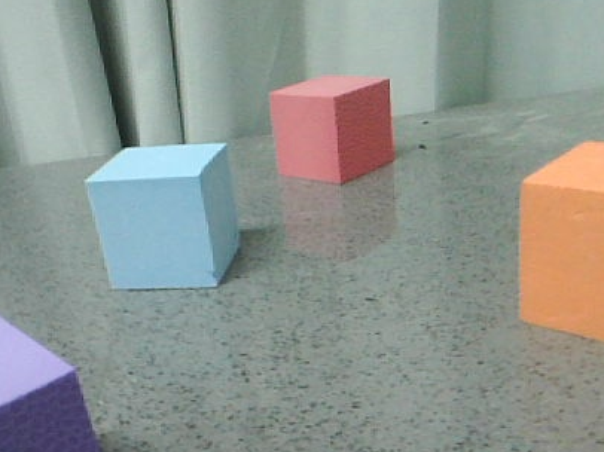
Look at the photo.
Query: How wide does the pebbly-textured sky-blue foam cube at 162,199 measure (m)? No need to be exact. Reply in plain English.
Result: The width of the pebbly-textured sky-blue foam cube at 162,199 is 0.08 meters.
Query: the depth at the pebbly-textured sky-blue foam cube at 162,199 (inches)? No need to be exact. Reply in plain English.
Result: The pebbly-textured sky-blue foam cube at 162,199 is at a depth of 14 inches.
